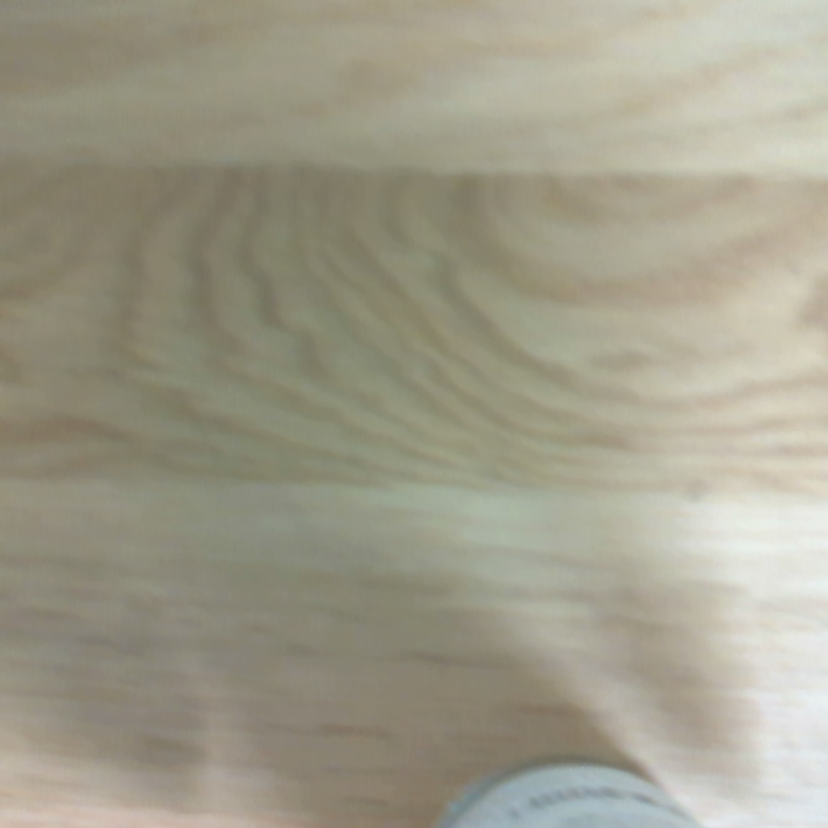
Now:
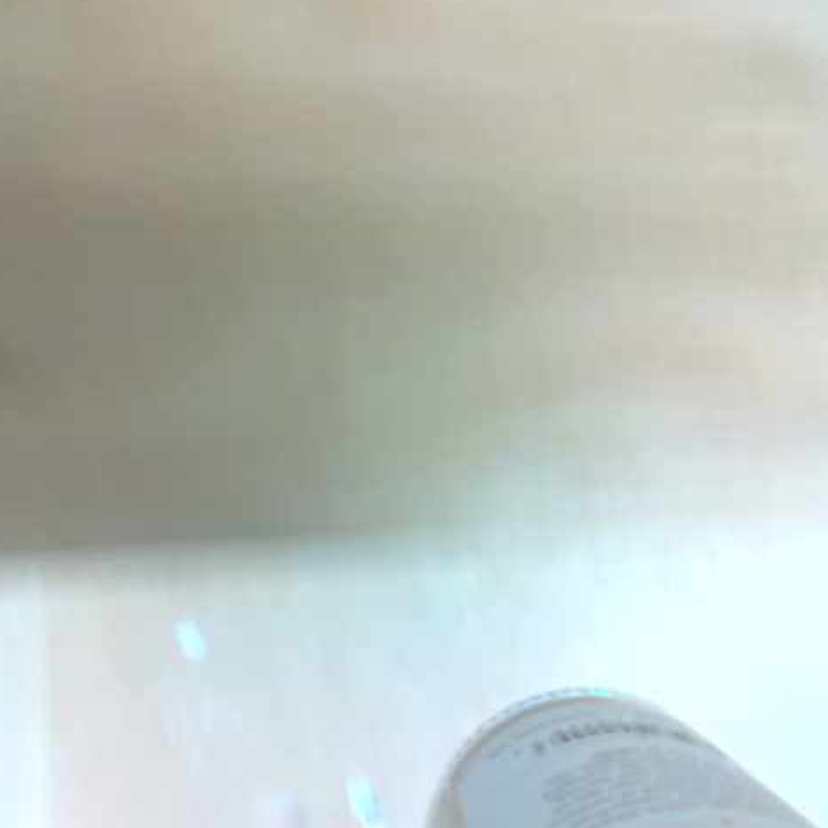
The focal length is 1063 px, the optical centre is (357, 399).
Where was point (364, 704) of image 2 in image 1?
out of view
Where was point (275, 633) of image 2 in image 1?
out of view
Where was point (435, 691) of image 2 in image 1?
out of view
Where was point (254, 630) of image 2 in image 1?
out of view
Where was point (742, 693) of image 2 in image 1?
out of view
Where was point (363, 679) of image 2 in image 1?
out of view
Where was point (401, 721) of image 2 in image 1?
out of view
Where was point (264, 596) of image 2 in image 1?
out of view
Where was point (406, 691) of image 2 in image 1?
out of view
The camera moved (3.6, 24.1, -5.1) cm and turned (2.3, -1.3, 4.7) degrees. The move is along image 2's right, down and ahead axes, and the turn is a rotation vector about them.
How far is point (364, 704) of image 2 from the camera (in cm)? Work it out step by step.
In image 1: out of view, so can't triangulate
Estimated depth ≈ 34.6 cm
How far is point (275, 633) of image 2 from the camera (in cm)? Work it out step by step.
In image 1: out of view, so can't triangulate
Estimated depth ≈ 33.6 cm
